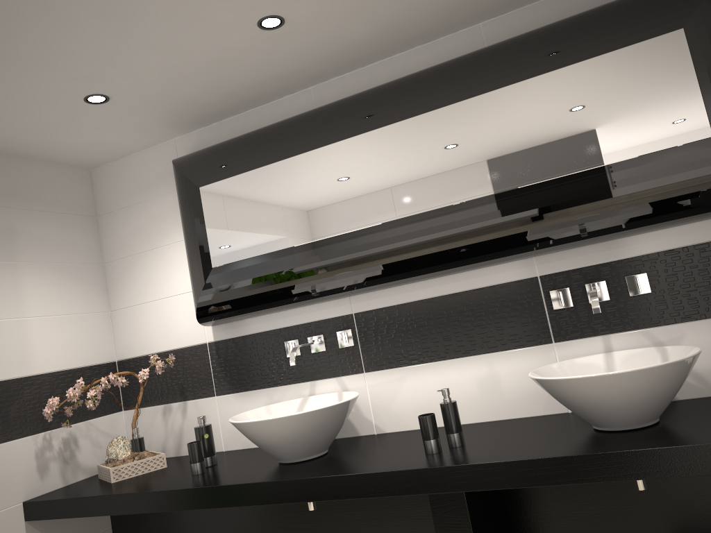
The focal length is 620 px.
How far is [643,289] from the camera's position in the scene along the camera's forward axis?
2.36 meters

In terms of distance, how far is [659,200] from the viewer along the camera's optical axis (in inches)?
85.2

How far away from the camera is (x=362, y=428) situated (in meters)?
2.83

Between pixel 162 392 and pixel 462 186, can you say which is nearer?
pixel 462 186

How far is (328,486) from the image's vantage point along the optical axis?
2.16 metres

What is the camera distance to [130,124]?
3.06 metres

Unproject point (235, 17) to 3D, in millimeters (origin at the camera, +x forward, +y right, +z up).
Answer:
(2258, -440, 839)

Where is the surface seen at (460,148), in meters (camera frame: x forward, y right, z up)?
(2.42, 0.41, 0.39)

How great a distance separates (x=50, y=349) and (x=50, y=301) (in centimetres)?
25

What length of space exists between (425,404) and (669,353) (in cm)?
101

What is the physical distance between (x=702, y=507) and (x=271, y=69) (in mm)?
2378

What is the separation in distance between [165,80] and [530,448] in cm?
206

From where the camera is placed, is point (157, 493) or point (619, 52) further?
point (157, 493)

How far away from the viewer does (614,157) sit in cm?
219

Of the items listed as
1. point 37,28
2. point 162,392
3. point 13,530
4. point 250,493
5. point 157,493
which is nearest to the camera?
point 37,28

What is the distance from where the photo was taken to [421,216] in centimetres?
248

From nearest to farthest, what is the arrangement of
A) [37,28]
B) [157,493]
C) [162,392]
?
[37,28]
[157,493]
[162,392]

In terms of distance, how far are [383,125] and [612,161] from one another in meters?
0.90

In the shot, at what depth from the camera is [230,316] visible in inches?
118

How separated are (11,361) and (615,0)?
304 centimetres

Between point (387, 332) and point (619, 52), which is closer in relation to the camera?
point (619, 52)

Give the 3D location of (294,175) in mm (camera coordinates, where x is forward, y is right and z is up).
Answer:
(2731, -270, 312)

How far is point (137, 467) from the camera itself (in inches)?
115
